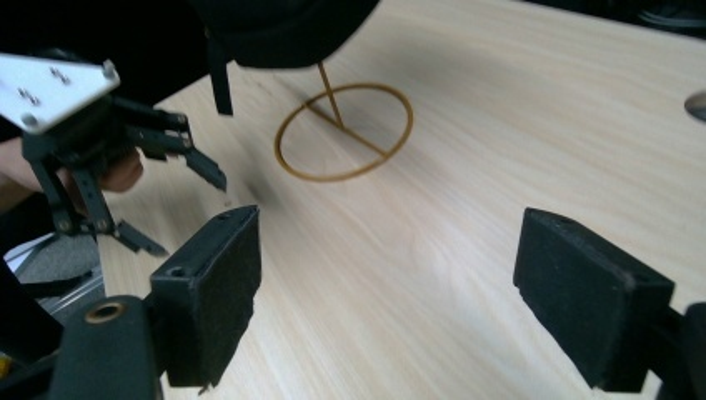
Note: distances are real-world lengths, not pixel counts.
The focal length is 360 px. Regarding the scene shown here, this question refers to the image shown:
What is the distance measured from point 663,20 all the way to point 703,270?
5.425 feet

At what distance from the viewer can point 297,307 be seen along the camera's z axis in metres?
0.285

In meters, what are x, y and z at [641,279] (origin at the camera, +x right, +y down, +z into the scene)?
(0.051, 0.014, 0.063)

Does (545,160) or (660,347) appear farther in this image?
(545,160)

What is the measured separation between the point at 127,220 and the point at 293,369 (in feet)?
0.928

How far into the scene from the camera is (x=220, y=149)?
1.478ft

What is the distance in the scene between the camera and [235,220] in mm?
86

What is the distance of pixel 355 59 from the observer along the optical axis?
1.637 feet

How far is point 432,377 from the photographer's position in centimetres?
22.9

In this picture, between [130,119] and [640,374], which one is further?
[130,119]

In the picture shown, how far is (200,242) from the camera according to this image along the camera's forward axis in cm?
7.6

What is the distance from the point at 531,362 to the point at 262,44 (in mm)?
264

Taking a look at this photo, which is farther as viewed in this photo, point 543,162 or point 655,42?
point 655,42

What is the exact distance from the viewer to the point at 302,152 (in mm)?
403

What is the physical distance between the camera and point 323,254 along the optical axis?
31.0cm

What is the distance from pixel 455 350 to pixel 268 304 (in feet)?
0.485

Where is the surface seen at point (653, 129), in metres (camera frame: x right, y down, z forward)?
(0.255, -0.060, 0.304)

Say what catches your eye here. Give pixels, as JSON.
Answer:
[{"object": "ring", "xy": [345, 130]}]
